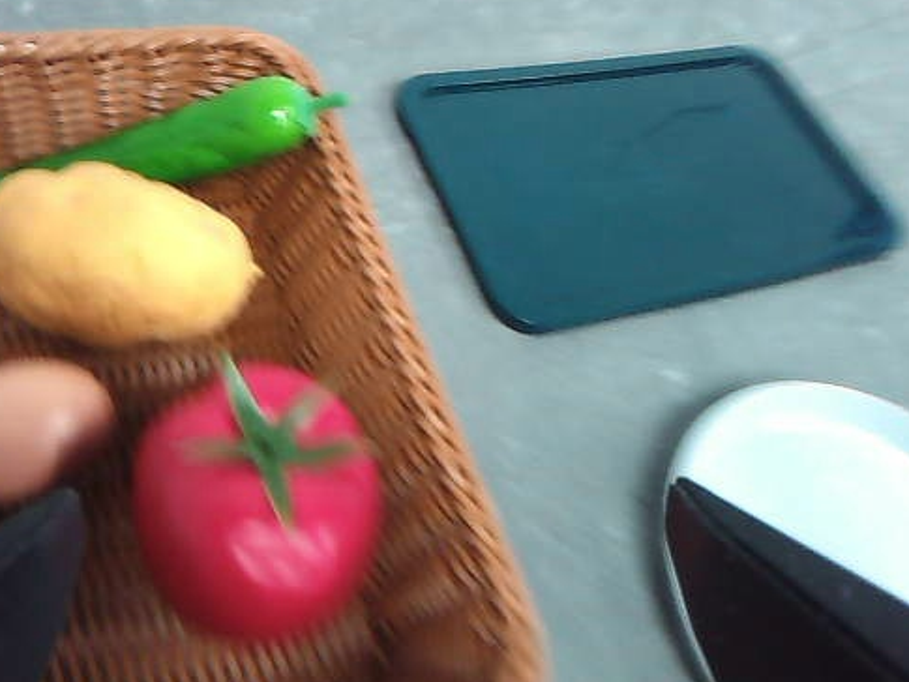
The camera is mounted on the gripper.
**Question:** Using only one horizontal arrow key, which one, right or left, walks a crosshair from the tomato at (257,499) onto the yellow-orange fruit at (111,255)?
**Answer:** left

**Question:** To push the tomato at (257,499) away from the yellow-orange fruit at (111,255), which side of the tomato at (257,499) does my hand go on, right or left, from the camera's view?
**Answer:** left

